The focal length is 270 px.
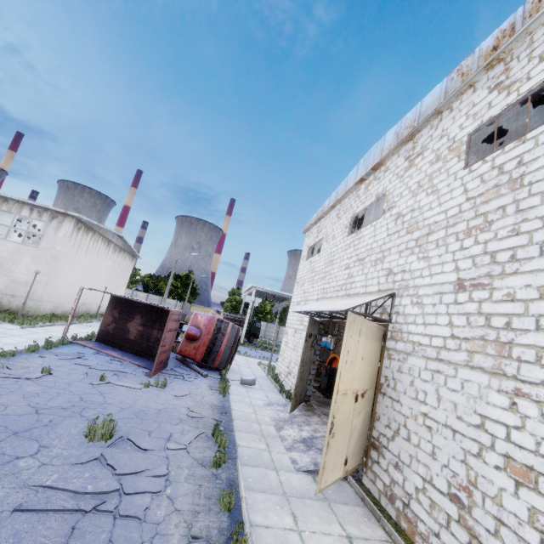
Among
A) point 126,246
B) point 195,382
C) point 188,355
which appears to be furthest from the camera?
point 126,246

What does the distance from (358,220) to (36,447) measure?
16.7 meters

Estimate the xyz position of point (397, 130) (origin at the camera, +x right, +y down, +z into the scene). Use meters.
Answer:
(4.76, -5.37, 10.32)

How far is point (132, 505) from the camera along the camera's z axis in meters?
4.68

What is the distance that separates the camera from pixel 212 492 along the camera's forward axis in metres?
5.57

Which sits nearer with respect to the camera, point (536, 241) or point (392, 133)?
point (536, 241)

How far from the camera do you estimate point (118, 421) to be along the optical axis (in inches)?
299

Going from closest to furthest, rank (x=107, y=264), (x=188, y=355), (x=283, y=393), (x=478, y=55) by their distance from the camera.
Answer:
(x=478, y=55)
(x=283, y=393)
(x=188, y=355)
(x=107, y=264)

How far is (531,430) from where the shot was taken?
4.13m

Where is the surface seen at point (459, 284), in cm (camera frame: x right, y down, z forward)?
(421, 28, 611)

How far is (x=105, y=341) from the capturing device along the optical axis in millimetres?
16203

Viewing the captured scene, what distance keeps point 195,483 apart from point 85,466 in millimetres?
2202

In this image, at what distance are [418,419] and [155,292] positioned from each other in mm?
56708

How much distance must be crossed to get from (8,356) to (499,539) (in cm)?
1517

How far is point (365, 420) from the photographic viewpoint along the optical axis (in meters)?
7.50

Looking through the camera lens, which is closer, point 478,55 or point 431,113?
point 478,55

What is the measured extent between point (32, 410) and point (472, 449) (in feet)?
33.1

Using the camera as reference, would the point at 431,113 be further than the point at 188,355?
No

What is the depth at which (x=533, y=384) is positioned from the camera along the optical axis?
168 inches

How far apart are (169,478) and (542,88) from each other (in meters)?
11.1

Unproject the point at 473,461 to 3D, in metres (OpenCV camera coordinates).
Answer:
(3.57, 3.36, 4.81)

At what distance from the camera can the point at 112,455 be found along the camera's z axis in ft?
19.3

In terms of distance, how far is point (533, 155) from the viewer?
5.24m
